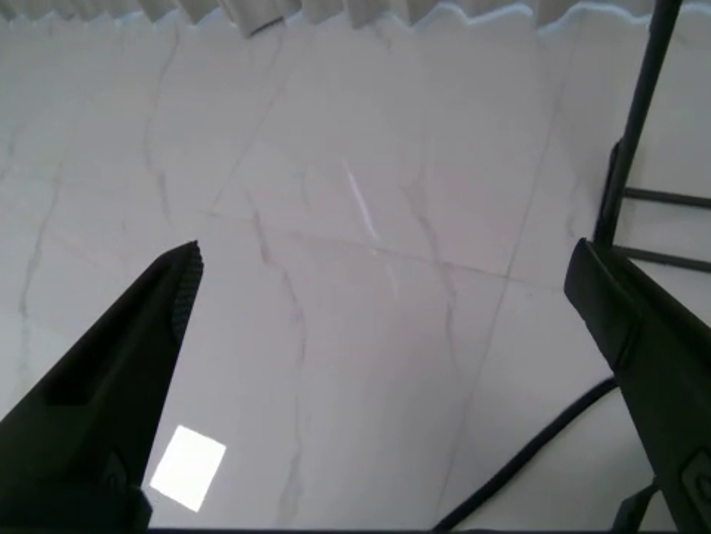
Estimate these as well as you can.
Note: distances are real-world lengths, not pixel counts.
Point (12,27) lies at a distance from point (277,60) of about 4.7 feet.
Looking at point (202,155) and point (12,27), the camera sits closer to point (202,155).
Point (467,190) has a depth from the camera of 3.7 feet.
